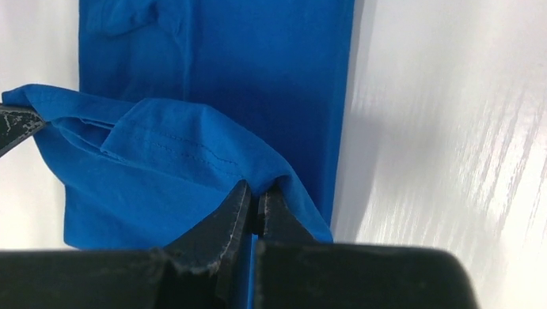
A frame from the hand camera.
> Can you tell if the blue shirt located at (x=227, y=32) is closer to the camera than pixel (x=514, y=9)? Format: JSON
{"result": false}
> How much extra distance from the camera does pixel (x=241, y=102) have compared with pixel (x=377, y=65) (cm)? Format: JSON
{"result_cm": 3.3}
> I'd like to know the distance between pixel (x=534, y=229) and the blue shirt located at (x=227, y=32). (Unit: cm) Format: JSON
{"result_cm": 19.1}
> Please report the distance between the lens and pixel (x=539, y=74). (Unit: cm) Format: JSON
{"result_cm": 14.5}
> More than 20 centimeters between the camera and pixel (x=510, y=44)? Format: JSON
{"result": false}
> Which is farther out, pixel (x=131, y=91) or pixel (x=534, y=229)? Format: JSON
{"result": "pixel (x=131, y=91)"}
